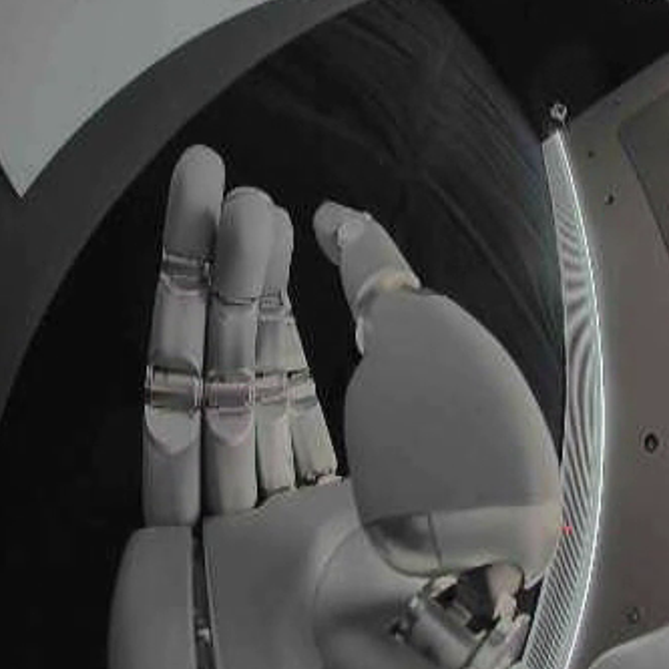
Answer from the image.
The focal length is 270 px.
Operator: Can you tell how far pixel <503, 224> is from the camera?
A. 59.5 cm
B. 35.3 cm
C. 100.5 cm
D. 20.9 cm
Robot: C
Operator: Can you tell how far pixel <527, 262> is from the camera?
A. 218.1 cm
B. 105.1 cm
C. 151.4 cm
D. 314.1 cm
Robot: B
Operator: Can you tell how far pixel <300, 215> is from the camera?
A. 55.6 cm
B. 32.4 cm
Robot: A
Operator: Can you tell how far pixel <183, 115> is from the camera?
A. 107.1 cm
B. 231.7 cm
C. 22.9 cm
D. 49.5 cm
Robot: C
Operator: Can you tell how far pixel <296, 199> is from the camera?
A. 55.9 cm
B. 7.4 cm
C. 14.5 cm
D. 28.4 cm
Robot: A
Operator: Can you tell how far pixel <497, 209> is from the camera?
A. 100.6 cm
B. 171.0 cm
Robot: A
